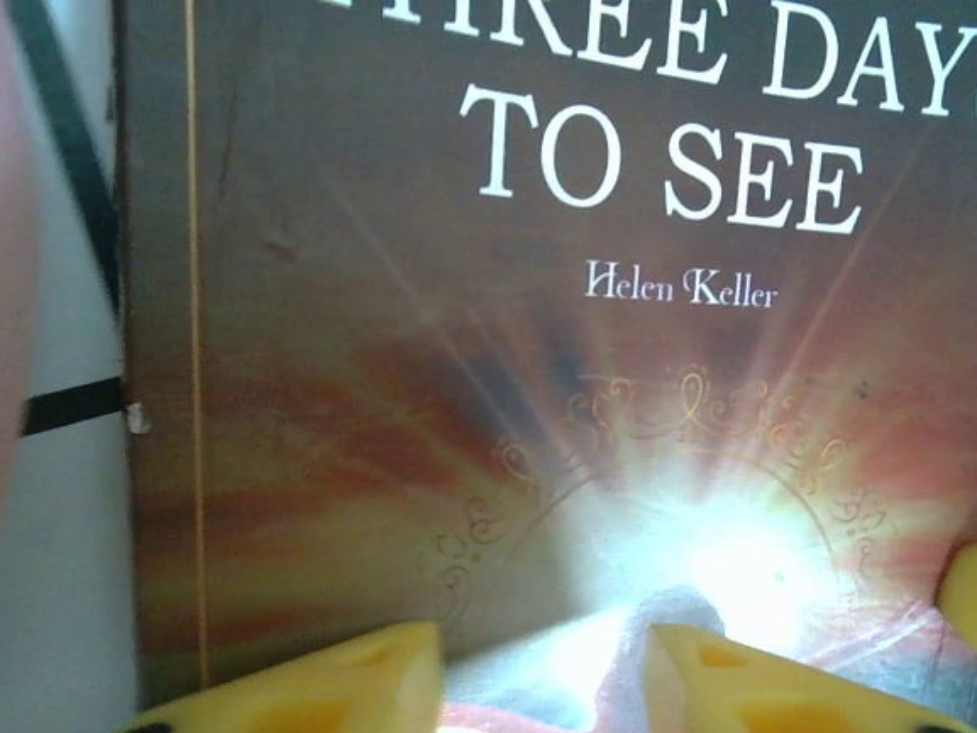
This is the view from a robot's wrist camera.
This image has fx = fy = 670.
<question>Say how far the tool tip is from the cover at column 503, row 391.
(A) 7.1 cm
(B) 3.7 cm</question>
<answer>B</answer>
